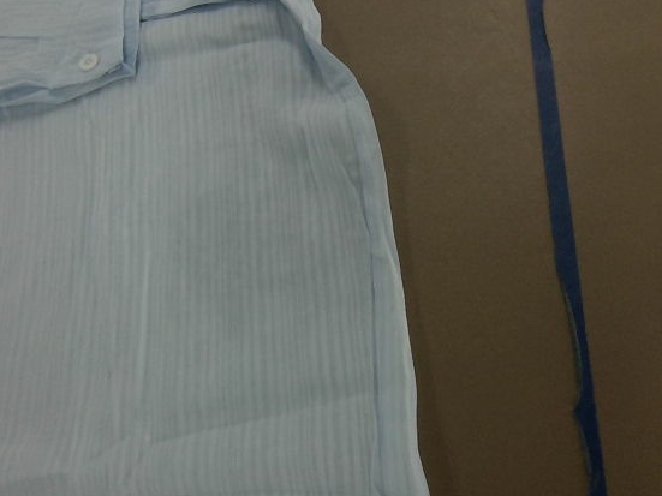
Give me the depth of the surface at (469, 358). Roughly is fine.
Its depth is about 10 inches.

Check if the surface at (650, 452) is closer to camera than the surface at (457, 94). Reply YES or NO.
YES

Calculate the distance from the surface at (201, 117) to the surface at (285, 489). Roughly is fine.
Around 8 inches, point to point.

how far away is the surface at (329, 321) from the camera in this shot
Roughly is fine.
Around 11 inches.

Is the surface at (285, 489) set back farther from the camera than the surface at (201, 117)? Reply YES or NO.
NO

